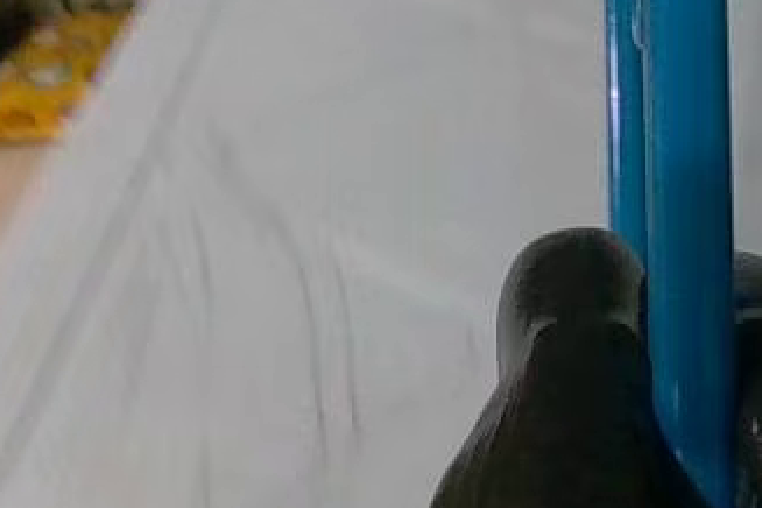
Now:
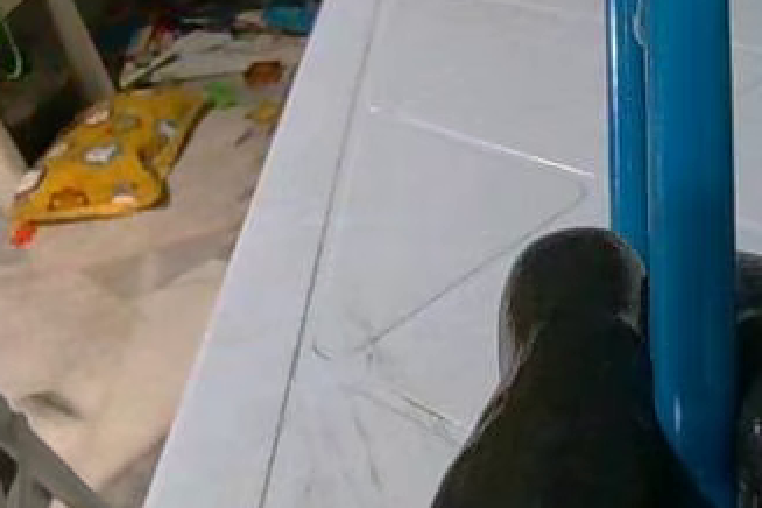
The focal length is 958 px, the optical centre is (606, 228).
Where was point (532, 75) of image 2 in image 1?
out of view
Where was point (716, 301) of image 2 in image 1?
on the gripper
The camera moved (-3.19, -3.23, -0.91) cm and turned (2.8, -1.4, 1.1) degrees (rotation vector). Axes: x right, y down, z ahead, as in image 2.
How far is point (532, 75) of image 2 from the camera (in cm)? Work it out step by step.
Match in image 1: out of view, so can't triangulate
Estimated depth ≈ 38.8 cm
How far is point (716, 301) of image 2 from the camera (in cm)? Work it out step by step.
Match in image 1: it moves with the camera, so can't triangulate
Estimated depth ≈ 6.8 cm
